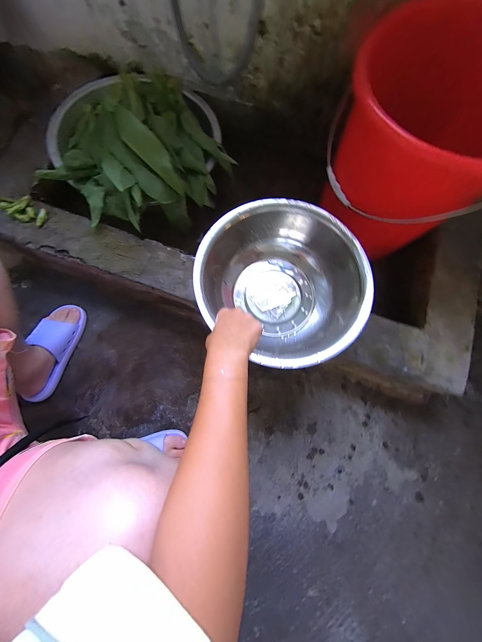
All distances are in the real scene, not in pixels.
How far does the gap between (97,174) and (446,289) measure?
0.87 meters

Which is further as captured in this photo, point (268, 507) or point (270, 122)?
point (270, 122)

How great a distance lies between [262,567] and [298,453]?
0.792ft

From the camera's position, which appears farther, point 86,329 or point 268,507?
point 86,329

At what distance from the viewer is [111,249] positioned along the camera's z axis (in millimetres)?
489

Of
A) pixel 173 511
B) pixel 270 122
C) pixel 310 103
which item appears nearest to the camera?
pixel 173 511

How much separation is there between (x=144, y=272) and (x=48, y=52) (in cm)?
79.6

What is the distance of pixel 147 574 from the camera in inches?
4.92

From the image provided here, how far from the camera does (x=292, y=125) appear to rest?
598 mm

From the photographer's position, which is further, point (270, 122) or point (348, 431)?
point (270, 122)

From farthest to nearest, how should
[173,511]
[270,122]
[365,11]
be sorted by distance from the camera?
[270,122]
[365,11]
[173,511]

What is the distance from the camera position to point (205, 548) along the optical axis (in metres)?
0.14

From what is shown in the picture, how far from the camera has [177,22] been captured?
48.9cm

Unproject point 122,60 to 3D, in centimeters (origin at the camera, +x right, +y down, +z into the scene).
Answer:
(-34.2, -75.3, 60.3)

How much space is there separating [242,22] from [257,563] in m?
1.22

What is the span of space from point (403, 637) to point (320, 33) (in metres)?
1.30

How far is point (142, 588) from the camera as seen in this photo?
4.73 inches

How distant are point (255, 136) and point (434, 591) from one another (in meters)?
1.24

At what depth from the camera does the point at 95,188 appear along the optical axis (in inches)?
19.28

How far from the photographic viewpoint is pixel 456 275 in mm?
492

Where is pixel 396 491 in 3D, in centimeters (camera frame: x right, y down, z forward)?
(37.1, 40.8, 49.7)

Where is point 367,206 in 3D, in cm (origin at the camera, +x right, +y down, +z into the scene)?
(25.4, -23.0, 41.7)

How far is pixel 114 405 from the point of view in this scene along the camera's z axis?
0.52m
